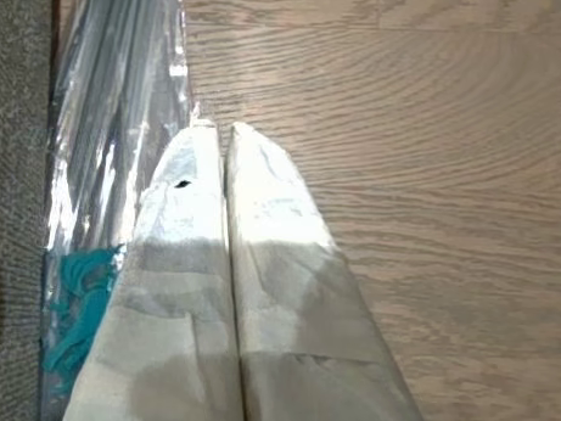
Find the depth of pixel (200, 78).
Roughly 64.1 centimeters.
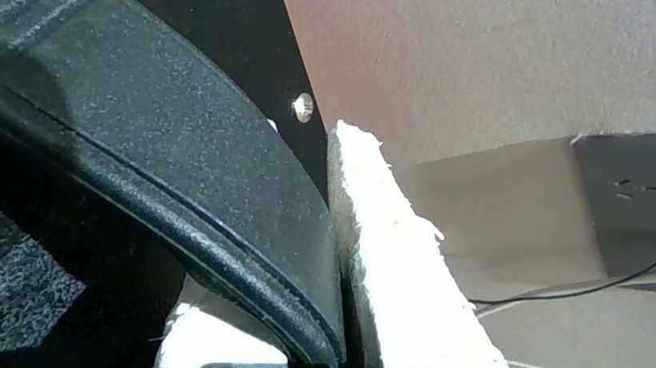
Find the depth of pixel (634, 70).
Roughly 30.7 centimeters.
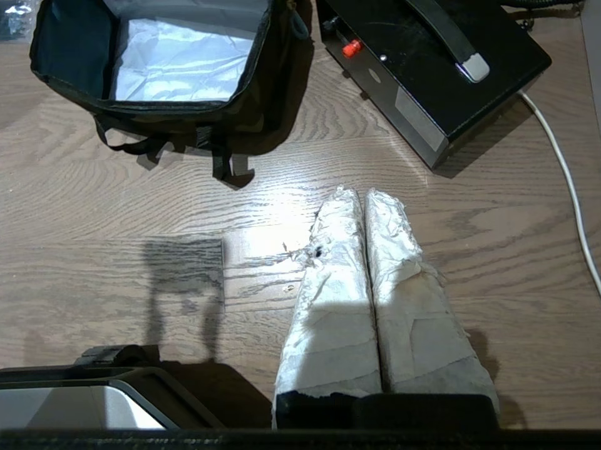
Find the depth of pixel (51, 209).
Roughly 69.0 centimeters.
